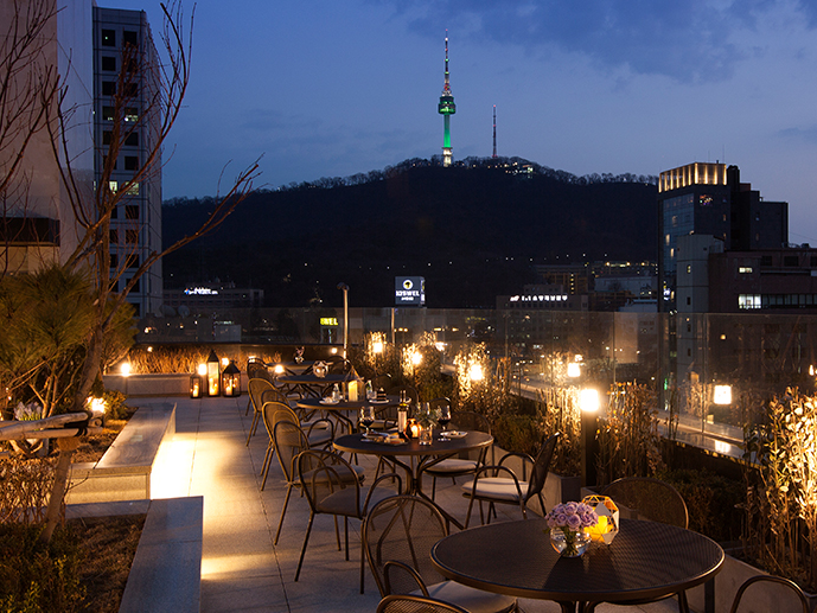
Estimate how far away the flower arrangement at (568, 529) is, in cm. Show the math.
Edge pixels: (571, 501), (571, 557)
Physical span ≈ 20.5 cm
Apparent span = 557 − 501 = 56 px
Focal length ≈ 840 px
Distance = focal length × physical span ÷ apparent span = 840 × 20.5 ÷ 56 = 307.5 cm
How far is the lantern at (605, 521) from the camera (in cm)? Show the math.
Edge pixels: (604, 495), (604, 544)
Physical span ≈ 18.6 cm
Apparent span = 544 − 495 = 49 px
Distance = focal length × physical span ÷ apparent span = 840 × 18.6 ÷ 49 = 318.9 cm
